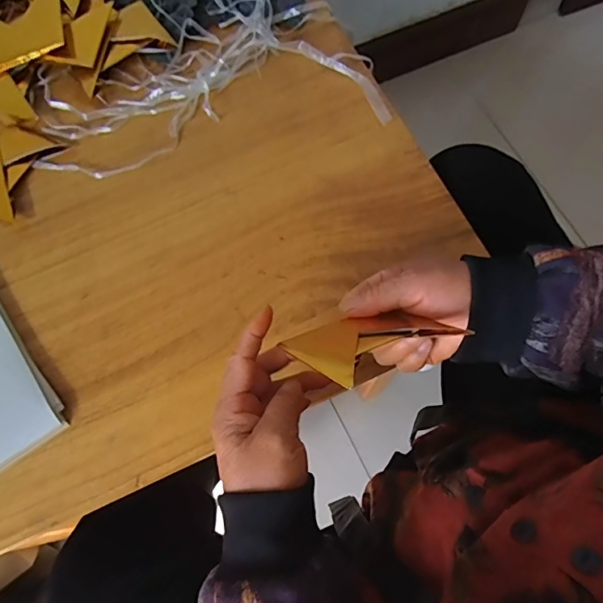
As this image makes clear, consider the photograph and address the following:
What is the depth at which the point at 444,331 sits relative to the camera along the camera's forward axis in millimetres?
297

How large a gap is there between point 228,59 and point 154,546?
491 mm

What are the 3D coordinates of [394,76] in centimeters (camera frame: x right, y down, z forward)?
(22.3, -54.0, 118.8)

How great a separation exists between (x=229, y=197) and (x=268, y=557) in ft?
1.034

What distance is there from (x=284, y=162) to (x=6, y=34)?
29.9 cm

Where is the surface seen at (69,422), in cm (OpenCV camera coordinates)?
(-19.1, 10.0, 36.6)

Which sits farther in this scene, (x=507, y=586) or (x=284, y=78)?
(x=284, y=78)

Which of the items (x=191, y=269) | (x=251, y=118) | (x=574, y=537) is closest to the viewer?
(x=574, y=537)

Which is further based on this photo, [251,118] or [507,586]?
[251,118]

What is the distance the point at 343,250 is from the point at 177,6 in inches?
12.93

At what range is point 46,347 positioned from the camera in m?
0.391

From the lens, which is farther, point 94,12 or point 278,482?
point 94,12

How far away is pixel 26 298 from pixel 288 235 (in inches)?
9.51

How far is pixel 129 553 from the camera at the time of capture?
410 mm

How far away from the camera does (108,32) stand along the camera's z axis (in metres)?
0.489

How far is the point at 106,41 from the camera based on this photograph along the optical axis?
48.3cm

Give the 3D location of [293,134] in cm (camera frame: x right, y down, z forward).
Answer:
(-0.9, -16.0, 46.7)

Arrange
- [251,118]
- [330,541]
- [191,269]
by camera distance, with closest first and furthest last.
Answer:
[330,541]
[191,269]
[251,118]

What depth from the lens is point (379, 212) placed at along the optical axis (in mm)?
437

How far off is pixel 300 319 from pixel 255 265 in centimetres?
6.5

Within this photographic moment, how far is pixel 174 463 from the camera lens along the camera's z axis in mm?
355

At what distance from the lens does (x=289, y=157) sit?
18.06 inches

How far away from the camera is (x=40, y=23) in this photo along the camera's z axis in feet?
1.539
